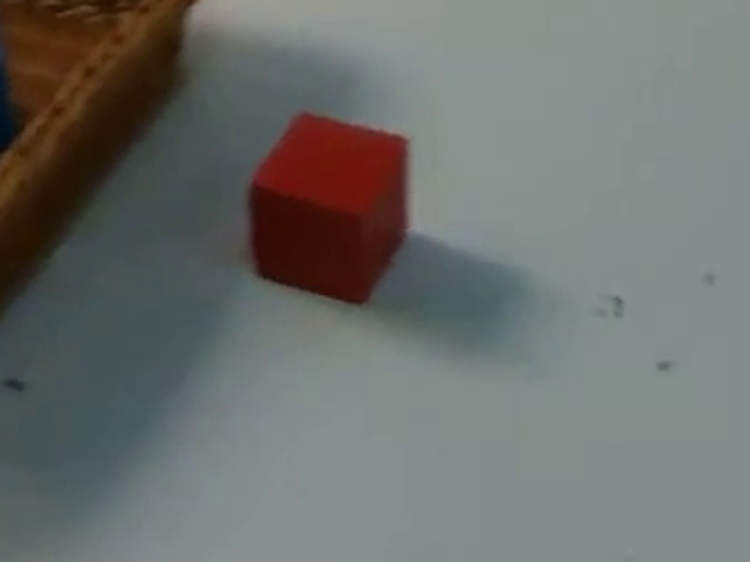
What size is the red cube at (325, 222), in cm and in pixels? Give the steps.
True size ≈ 6.8 cm
Opposite edges: (309, 290), (349, 126)
Size in the image = √((349 − 309)² + (290 − 126)²) = 169 px
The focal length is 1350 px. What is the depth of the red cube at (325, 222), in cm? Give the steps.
Depth = focal length × true size ÷ size in the image = 1350 × 6.8 ÷ 169 = 54.3 cm
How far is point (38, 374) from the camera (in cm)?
52.9
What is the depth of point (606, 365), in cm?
52.9
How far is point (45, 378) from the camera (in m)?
0.528
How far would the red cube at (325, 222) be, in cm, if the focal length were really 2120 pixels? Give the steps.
Depth = focal length × true size ÷ size in the image = 2120 × 6.8 ÷ 169 = 85.3 cm
